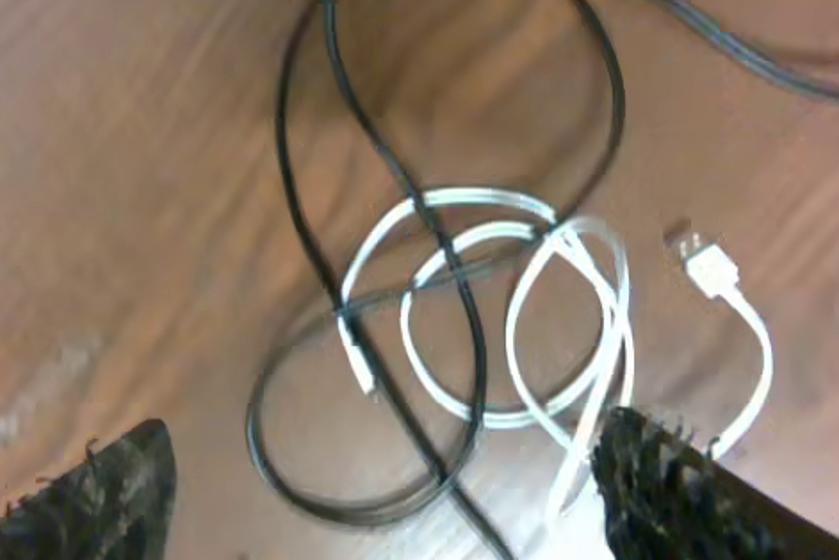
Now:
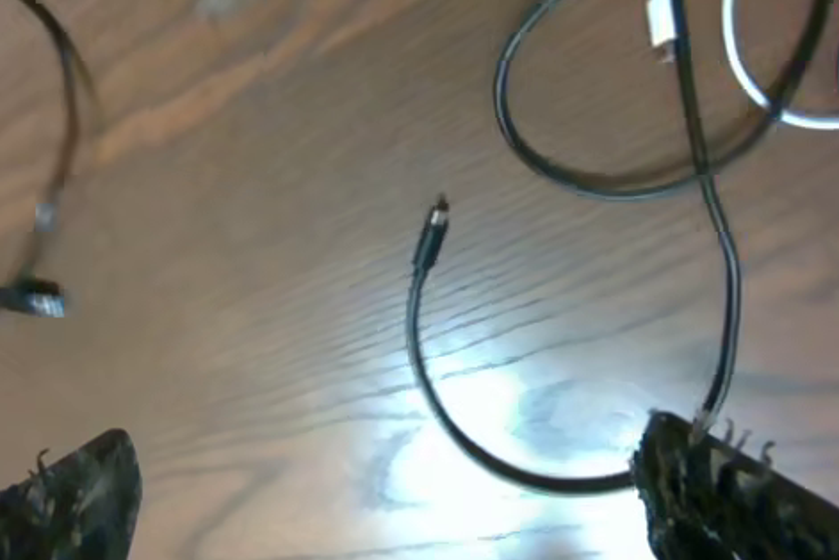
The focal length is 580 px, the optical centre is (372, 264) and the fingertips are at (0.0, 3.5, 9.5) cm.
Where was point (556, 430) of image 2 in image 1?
out of view
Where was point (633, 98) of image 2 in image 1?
[369, 431]
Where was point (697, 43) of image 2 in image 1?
[397, 375]
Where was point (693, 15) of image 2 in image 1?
[386, 356]
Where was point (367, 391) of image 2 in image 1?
out of view
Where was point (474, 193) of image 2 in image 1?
[268, 550]
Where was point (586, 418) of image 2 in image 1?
out of view
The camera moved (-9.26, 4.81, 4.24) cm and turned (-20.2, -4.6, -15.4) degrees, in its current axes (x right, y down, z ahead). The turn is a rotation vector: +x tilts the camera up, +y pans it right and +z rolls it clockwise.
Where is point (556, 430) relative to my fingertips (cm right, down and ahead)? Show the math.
Same point in image 1: out of view, so can't triangulate
Depth by eye ~ 27.4 cm
Right of the camera = (x - centre x) * depth / focal length = (556 - 372) * 27.4 / 580 = 8.7 cm
Down from the camera = (y - centre y) * depth / focal length = (430 - 264) * 27.4 / 580 = 7.8 cm
From the fingertips = (right, down, depth) - fingertips = (8.7, 7.8, 27.4) - (0.0, 3.5, 9.5) = (8.7, 4.3, 17.9) cm
Between the fingers? no
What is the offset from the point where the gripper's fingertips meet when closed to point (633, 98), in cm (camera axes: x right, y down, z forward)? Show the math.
Same point in image 1: (369, 431)
Lens distortion: small
With the camera's turn undone = (369, 431) rotated by (20.2, 4.6, 15.4) degrees = (399, 224)
Disparity in x = 399 - 633 = -234 px
Pixels from centre = 399 - 372 = 27 px
Depth = (focal length * move right - pixels from centre * move ahead) / disparity = (580 * (-9.26) - 27 * 4.24) / (-234) = (-5370.8 - 114.48) / (-234) = -5485.28 / (-234) = 23.4 cm
Right of the camera = (x - centre x) * depth / focal length = (633 - 372) * 23.4 / 580 = 10.5 cm
Down from the camera = (y - centre y) * depth / focal length = (98 - 264) * 23.4 / 580 = -6.7 cm
From the fingertips = (right, down, depth) - fingertips = (10.5, -6.7, 23.4) - (0.0, 3.5, 9.5) = (10.5, -10.2, 13.9) cm
Between the fingers? no
